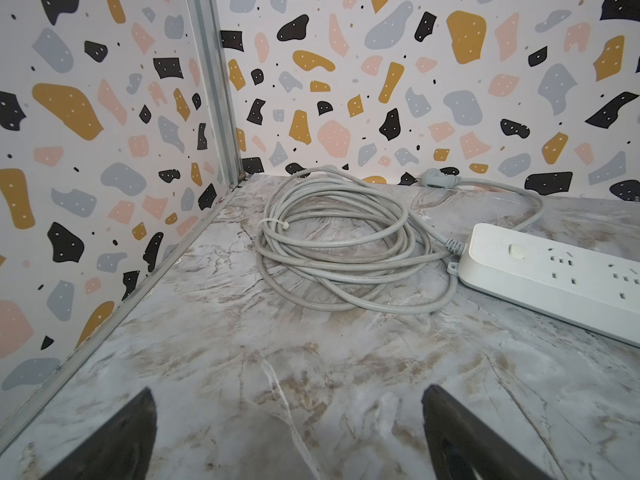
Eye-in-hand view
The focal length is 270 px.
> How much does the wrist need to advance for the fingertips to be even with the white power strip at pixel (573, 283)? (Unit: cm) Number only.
13.1
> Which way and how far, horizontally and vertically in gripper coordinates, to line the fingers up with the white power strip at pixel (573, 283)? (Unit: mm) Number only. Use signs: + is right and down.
(+244, +39)
